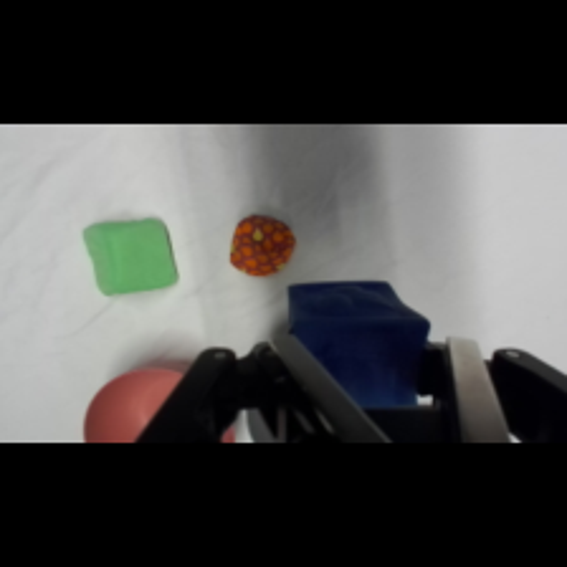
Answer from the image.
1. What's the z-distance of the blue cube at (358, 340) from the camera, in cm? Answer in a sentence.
In this image, the depth of the blue cube at (358, 340) is roughly 12.4 cm.
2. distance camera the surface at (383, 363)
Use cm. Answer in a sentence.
The distance from the camera to the surface at (383, 363) comes out to 12.5 cm.
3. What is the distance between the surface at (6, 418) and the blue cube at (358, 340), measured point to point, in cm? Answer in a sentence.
The straight-line distance between the surface at (6, 418) and the blue cube at (358, 340) is 52.2 cm.
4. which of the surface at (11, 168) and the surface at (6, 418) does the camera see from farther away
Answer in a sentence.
Comparing how far the surface at (11, 168) and the surface at (6, 418) are from the camera, the farther is the surface at (6, 418).
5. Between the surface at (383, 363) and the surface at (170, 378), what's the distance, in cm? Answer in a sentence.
A straight line from the surface at (383, 363) to the surface at (170, 378) would be 33.6 cm long.
